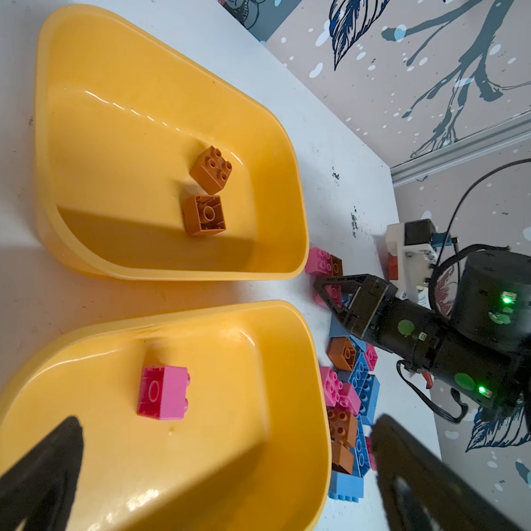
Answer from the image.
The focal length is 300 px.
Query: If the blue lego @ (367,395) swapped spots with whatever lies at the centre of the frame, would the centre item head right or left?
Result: right
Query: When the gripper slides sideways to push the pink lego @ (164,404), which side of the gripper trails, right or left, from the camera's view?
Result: right
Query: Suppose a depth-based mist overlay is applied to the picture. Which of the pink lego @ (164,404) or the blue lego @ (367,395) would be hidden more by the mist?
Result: the blue lego
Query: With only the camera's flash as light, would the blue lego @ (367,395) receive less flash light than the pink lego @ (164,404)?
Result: yes
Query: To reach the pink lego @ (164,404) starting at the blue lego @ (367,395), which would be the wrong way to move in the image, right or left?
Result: right
